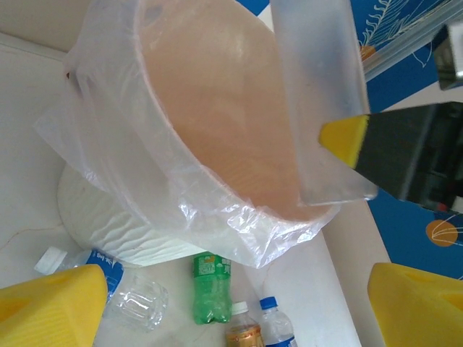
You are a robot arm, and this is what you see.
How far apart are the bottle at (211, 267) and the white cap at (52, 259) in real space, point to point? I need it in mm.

That's roughly 219 millimetres.

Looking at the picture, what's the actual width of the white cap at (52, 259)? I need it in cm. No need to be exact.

I'd estimate 2 centimetres.

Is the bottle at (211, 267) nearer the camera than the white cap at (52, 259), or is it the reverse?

That's the white cap.

